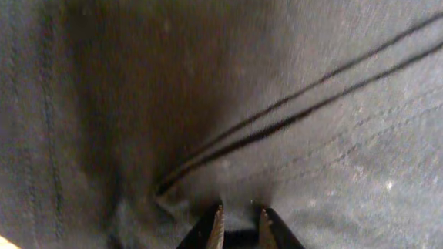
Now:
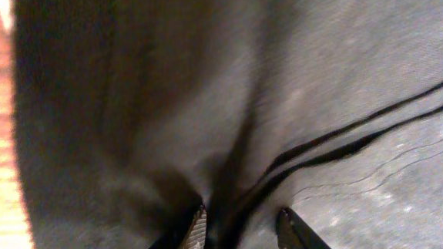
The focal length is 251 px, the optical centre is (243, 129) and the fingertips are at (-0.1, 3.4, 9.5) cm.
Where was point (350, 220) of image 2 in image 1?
[328, 202]
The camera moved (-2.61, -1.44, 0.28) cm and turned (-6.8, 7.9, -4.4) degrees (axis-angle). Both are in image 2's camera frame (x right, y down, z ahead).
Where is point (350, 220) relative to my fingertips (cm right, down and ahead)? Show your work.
Same point in image 1: (328, 202)
Lens distortion: small
Without the rotation = (328, 202) rotated by (6.8, -7.9, 4.4) degrees = (285, 173)
Shift in x = 285 - 350 = -65 px
Pixels from centre = 285 - 243 = 42 px
Depth = (focal length * move right - pixels from centre * move ahead) / shift = (251 * (-2.61) - 42 * 0.28) / (-65) = (-655.11 - 11.76) / (-65) = -666.87 / (-65) = 10.3 cm
Right of the camera = (x - centre x) * depth / focal length = (350 - 243) * 10.3 / 251 = 4.4 cm
Down from the camera = (y - centre y) * depth / focal length = (220 - 129) * 10.3 / 251 = 3.7 cm
From the fingertips = (right, down, depth) - fingertips = (4.4, 3.7, 10.3) - (-0.1, 3.4, 9.5) = (4.5, 0.3, 0.8) cm
Between the fingers? maybe
